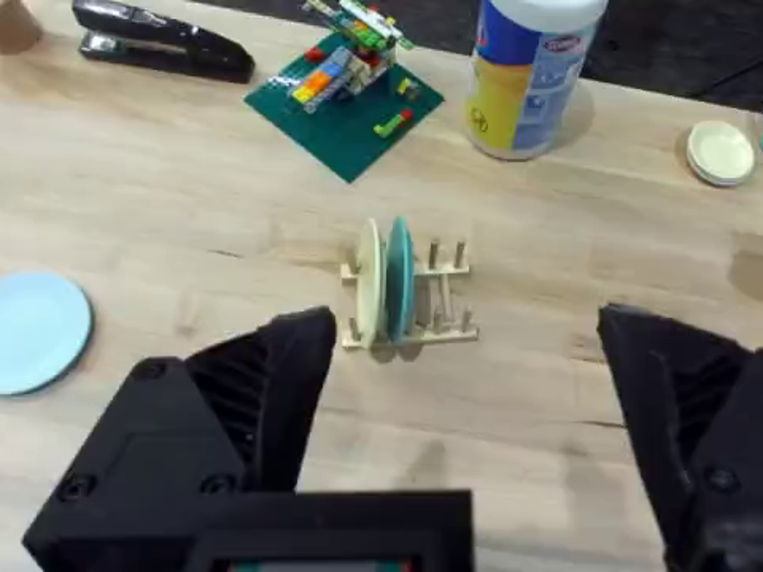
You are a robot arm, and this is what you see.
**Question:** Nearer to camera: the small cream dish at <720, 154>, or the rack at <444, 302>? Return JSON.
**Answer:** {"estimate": "rack"}

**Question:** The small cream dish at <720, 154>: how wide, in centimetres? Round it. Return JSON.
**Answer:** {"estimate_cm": 8}

